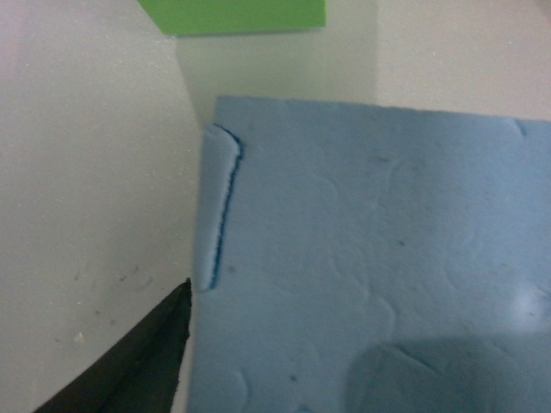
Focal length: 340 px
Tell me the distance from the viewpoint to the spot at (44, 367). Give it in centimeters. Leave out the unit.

14.5

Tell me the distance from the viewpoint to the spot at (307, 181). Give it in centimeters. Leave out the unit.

6.5

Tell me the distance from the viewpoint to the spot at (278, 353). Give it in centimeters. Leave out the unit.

6.2

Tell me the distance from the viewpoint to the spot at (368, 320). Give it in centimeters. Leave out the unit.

6.1

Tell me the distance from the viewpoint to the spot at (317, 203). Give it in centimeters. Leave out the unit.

6.4

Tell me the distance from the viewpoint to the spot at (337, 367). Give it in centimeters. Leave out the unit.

6.1

